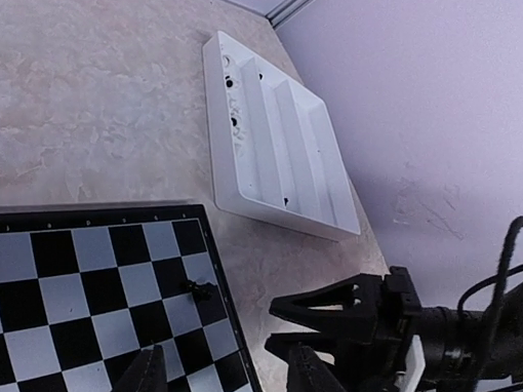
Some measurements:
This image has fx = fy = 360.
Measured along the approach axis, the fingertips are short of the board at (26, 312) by 8.1 cm.
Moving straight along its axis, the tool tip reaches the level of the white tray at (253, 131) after 40.9 cm.
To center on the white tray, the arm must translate right.
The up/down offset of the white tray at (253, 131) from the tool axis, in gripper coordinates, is 6.4 cm down.
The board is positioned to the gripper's left.
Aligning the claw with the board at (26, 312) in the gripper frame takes 12.6 cm left and 7.3 cm down.
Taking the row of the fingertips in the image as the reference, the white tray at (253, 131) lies above it.
